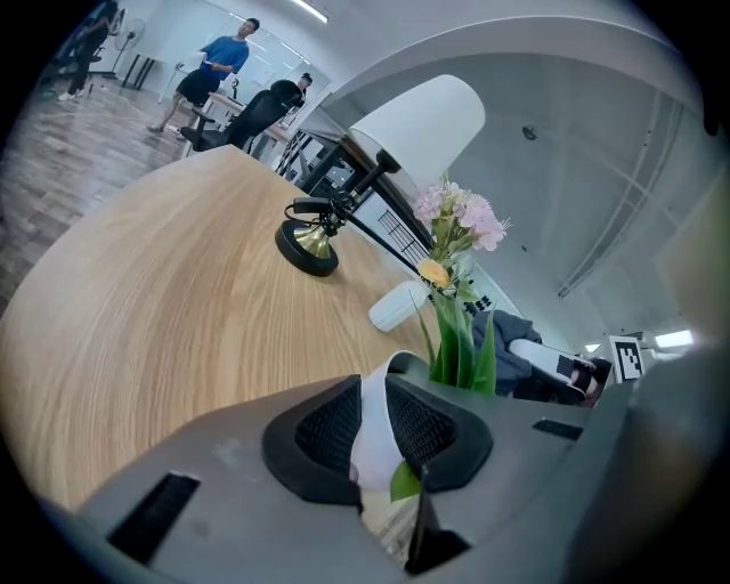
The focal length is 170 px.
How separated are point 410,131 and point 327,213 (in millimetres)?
171

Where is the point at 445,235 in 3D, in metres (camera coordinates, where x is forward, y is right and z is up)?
(0.233, 0.114, 0.081)

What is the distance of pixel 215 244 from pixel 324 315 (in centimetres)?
17.2

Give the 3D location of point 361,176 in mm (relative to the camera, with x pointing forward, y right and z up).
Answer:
(624, -24, 463)

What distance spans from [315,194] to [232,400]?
2.338 feet

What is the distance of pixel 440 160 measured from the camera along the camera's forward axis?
0.654 feet

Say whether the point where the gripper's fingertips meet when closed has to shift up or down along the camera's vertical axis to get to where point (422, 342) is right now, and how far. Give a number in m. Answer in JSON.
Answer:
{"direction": "down", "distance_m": 0.093}

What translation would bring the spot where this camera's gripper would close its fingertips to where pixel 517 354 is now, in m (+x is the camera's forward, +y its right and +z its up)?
(0.031, 0.149, -0.013)

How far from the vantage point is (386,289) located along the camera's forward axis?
1.710 feet

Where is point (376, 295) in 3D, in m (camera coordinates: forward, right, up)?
(0.428, 0.025, -0.013)

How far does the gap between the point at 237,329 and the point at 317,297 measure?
0.13 m

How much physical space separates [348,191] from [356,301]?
54.7 cm

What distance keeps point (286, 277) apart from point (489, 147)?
4277 mm

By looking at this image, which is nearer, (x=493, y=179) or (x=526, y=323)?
(x=526, y=323)

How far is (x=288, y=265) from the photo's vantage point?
25.1cm

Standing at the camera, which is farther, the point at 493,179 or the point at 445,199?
the point at 493,179

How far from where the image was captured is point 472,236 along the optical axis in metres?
0.22

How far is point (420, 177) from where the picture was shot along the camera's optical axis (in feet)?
0.63

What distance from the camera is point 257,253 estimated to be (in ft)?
0.71

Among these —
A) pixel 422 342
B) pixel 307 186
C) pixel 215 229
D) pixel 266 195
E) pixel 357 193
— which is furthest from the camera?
pixel 307 186

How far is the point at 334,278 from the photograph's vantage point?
330 millimetres

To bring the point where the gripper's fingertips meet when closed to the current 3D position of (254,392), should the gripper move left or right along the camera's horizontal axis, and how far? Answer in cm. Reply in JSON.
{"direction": "left", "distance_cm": 10.0}

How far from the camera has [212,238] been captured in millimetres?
168

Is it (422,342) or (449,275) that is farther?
(422,342)

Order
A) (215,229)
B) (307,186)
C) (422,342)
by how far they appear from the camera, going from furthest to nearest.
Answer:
(307,186), (422,342), (215,229)

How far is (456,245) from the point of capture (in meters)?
0.24

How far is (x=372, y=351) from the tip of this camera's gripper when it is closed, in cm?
16.5
